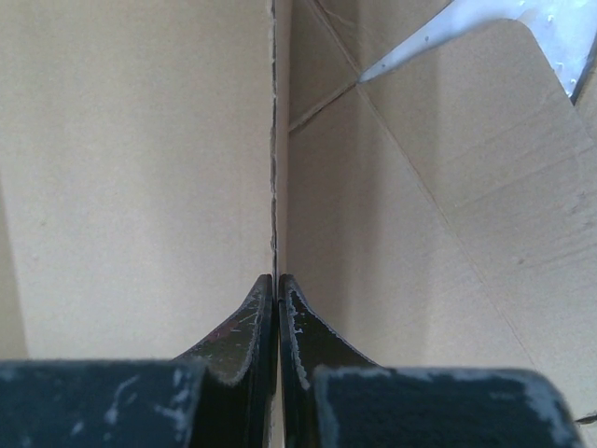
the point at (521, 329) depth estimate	7 inches
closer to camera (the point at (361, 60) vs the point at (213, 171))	the point at (361, 60)
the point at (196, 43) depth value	7 inches
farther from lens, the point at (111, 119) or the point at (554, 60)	the point at (111, 119)
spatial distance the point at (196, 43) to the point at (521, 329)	7 inches
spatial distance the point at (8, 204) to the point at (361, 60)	8 inches
